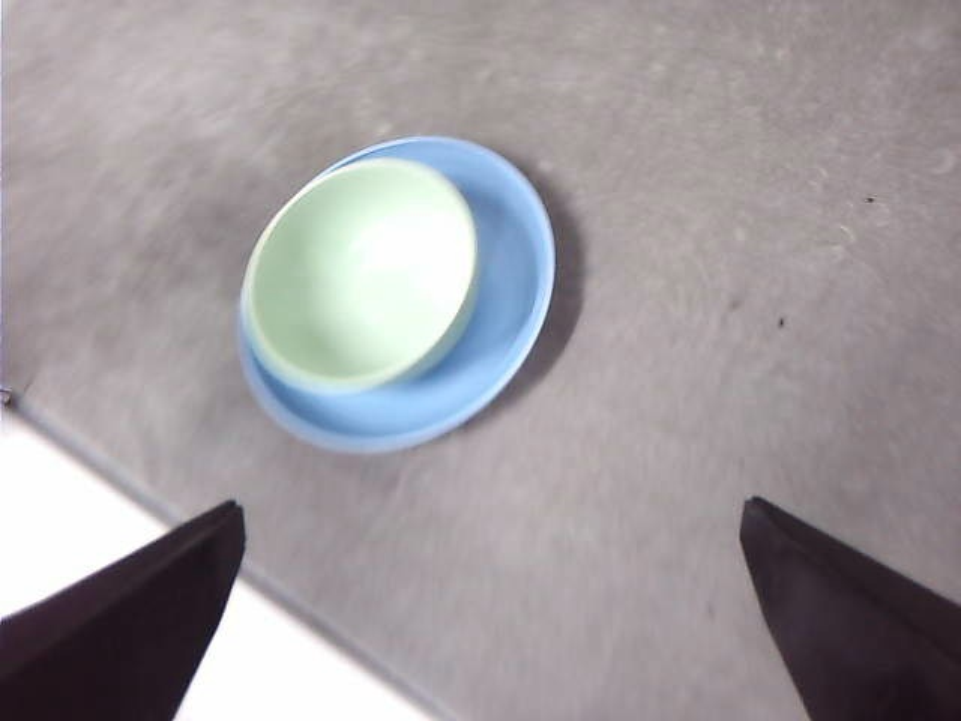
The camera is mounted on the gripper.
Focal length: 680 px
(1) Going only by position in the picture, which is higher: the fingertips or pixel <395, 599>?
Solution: the fingertips
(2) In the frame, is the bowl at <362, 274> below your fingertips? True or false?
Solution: false
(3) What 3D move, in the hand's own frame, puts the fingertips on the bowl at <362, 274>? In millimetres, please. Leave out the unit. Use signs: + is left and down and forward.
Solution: [81, 31, 307]
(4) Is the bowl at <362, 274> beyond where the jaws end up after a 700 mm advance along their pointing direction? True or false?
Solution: false
